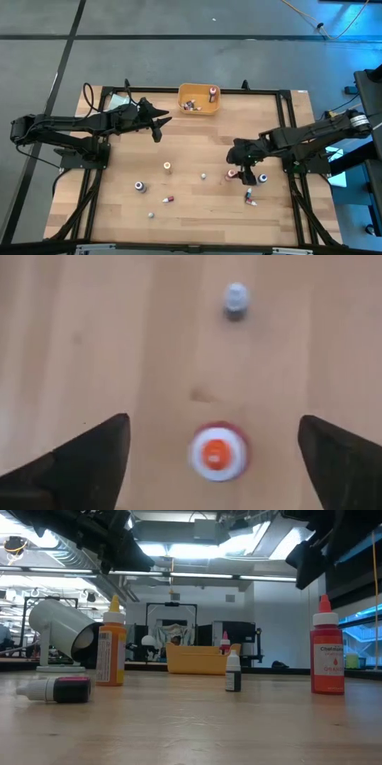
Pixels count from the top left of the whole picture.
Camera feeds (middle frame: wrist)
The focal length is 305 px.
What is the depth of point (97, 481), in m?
0.077
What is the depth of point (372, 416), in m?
0.232
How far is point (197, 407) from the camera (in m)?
0.256
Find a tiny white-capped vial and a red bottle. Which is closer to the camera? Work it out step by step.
Tiny white-capped vial: pixel (236, 299), depth ~ 23.1 cm
Red bottle: pixel (216, 452), depth ~ 15.4 cm
Comparison: 15.4 < 23.1
Closer to the camera: red bottle
